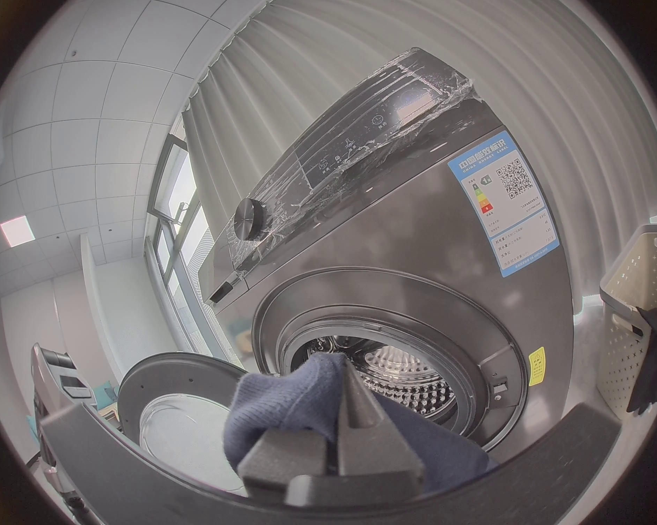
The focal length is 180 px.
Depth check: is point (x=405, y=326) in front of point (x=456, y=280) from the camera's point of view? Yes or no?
No.
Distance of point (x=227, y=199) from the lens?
The depth is 103.5 centimeters.
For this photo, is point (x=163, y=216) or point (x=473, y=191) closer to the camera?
The nearer one is point (x=473, y=191).
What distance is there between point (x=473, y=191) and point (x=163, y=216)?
Around 335.9 centimeters, point to point.
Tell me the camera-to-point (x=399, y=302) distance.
Maybe 18.0 centimeters.
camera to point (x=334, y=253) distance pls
I'd estimate 19.4 centimeters.
